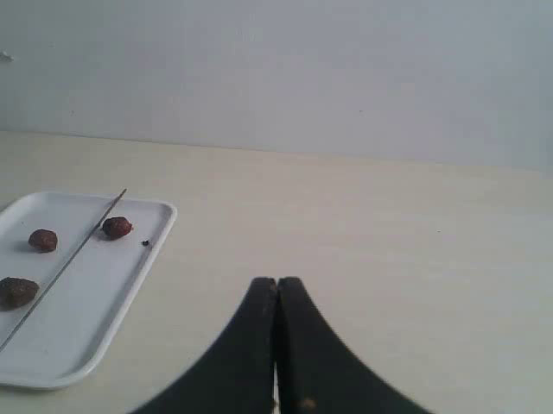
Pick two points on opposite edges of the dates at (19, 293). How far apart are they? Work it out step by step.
Real size ≈ 2.5 cm
Edges: (19, 279), (19, 307)
Size in pixels = 307 − 279 = 28 px
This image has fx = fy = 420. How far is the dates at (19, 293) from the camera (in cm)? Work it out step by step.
Distance = focal length × real size ÷ size in pixels = 420 × 2.5 ÷ 28 = 37.5 cm
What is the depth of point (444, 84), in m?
0.613
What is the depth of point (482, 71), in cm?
59.8
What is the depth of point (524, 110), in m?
0.623
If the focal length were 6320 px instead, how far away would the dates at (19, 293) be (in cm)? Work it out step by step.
Distance = focal length × real size ÷ size in pixels = 6320 × 2.5 ÷ 28 = 564.3 cm
